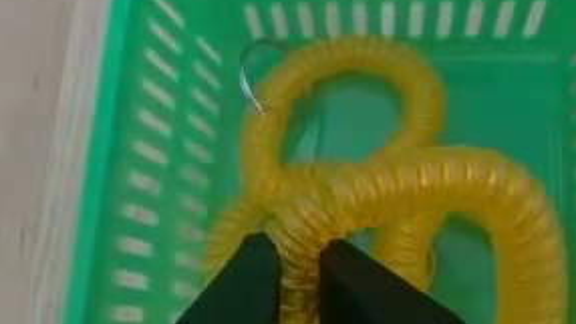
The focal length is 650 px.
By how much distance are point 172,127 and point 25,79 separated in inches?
2.96

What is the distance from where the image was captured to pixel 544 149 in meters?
0.167

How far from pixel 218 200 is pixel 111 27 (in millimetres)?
55

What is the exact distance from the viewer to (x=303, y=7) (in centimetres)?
16.4

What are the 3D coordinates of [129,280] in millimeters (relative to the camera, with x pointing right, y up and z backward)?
(-34, -25, -136)

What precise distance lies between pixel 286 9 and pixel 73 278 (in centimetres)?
8.5

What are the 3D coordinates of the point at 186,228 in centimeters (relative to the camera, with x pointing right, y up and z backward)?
(-2.5, -1.6, -15.9)

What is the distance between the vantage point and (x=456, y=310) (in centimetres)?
16.3

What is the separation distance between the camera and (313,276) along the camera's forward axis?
0.103 metres

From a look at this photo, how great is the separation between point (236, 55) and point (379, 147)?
46mm

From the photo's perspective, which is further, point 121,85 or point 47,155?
point 47,155

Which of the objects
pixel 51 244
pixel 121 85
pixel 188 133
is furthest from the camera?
pixel 51 244

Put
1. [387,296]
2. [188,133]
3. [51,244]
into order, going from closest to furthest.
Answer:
[387,296]
[188,133]
[51,244]

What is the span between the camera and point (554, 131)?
168mm

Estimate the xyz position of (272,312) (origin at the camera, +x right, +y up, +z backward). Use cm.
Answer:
(-0.2, -1.8, -7.9)

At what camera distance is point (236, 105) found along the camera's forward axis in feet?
0.576

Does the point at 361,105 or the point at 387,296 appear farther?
the point at 361,105

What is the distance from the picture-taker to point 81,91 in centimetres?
19.5

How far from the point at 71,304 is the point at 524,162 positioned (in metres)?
0.113

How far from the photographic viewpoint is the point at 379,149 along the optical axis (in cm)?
17.2

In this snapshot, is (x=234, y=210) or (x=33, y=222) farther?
(x=33, y=222)

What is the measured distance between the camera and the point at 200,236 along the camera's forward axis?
16.5 centimetres

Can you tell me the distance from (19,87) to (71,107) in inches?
0.79
